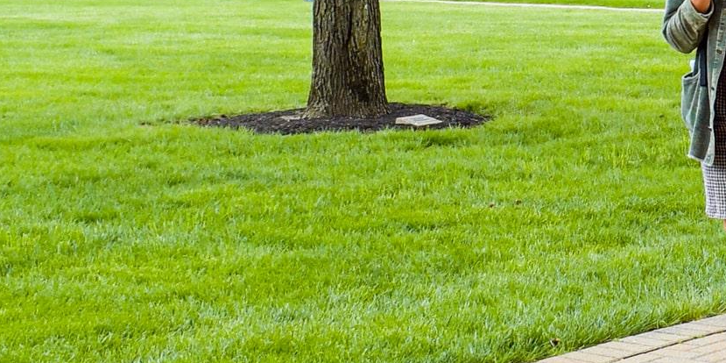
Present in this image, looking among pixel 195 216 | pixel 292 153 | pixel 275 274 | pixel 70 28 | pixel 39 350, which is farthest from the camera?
pixel 70 28

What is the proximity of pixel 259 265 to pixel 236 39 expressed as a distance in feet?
45.4

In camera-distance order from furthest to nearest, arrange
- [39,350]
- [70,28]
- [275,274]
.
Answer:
[70,28], [275,274], [39,350]

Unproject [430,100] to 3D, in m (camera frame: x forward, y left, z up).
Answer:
(14.20, -0.53, 0.63)

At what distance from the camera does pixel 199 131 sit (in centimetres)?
1226

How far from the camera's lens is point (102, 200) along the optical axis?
9.53 m

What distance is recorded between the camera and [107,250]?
26.7ft

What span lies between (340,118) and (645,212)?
395 cm

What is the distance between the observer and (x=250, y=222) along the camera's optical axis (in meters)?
8.82

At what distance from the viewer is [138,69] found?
1720 centimetres

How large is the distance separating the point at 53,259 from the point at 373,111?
517 cm

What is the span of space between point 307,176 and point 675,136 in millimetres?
2883

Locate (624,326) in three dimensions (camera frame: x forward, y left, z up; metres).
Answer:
(6.50, -0.94, -0.52)

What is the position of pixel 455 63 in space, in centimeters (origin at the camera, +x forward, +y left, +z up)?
(1750, -90, 114)

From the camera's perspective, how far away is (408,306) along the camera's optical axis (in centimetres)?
692

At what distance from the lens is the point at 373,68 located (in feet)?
42.3

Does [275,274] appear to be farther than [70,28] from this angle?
No

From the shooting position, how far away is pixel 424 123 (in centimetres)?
1252

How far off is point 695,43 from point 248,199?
4705mm

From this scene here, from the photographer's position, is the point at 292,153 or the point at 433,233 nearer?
the point at 433,233

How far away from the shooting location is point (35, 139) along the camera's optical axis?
12.0 meters

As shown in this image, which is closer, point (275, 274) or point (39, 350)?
point (39, 350)

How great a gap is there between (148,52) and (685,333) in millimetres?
13584
